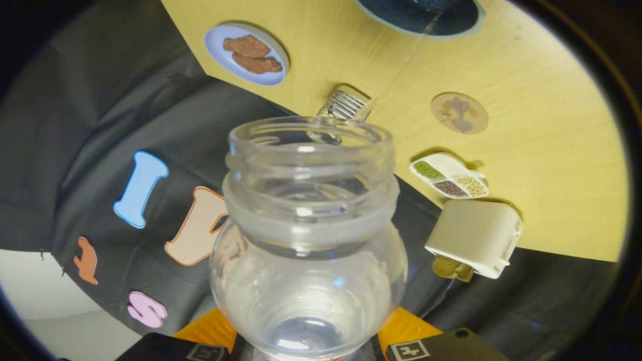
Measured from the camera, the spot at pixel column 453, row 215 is 459 mm away.
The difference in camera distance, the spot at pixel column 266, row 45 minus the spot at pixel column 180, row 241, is -302 mm.
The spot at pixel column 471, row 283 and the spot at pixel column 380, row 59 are 911 mm apart.
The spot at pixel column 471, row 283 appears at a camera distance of 636 mm.
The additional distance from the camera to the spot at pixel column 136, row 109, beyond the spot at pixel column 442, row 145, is 219 mm.
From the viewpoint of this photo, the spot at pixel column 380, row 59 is 267 mm away.
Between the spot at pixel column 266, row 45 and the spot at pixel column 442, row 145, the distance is 382 mm.
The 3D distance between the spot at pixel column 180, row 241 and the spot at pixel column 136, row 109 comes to 620 mm.
